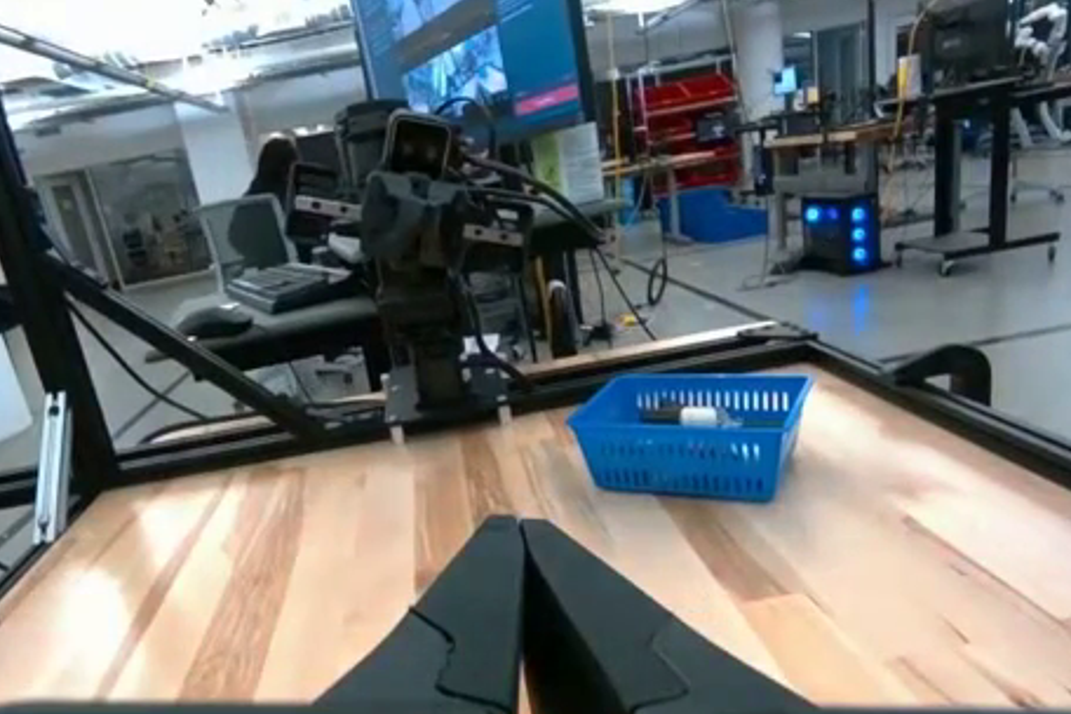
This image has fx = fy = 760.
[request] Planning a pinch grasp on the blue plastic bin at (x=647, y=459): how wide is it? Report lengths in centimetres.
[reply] About 14.5 centimetres
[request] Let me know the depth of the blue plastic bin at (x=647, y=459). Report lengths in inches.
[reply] About 20.8 inches
